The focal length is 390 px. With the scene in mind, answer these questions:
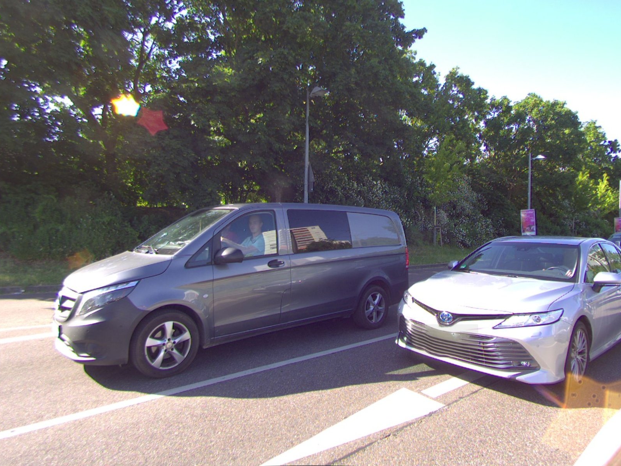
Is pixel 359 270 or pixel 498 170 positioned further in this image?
pixel 498 170

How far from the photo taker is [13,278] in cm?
957

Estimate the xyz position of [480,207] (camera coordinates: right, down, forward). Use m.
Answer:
(12.85, -1.86, 29.02)

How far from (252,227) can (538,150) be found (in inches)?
1119

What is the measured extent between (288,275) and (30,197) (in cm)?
1266

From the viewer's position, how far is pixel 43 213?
12312 mm

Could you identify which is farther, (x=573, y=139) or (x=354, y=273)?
(x=573, y=139)

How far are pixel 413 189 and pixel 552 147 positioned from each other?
11317mm

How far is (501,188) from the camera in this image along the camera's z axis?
3146 centimetres

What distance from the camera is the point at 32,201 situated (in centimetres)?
1364

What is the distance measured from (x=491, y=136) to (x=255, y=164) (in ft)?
69.2

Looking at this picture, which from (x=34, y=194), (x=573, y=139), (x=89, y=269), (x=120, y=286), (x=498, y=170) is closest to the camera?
(x=120, y=286)

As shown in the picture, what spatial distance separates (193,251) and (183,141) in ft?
30.5

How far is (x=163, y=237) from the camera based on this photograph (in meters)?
5.38

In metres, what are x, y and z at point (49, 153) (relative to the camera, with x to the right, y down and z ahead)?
(-9.97, -2.92, 14.77)

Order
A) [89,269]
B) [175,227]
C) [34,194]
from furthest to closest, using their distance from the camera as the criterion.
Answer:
[34,194] → [175,227] → [89,269]

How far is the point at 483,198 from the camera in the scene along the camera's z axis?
29.6 metres

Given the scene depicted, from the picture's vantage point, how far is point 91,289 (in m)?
3.75

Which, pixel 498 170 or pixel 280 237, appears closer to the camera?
pixel 280 237

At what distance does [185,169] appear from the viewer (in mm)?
12681

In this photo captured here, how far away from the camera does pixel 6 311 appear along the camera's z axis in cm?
692

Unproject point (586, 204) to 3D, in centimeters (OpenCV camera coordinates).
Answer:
(2580, -258, 3582)

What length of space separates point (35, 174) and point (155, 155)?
6.09 meters
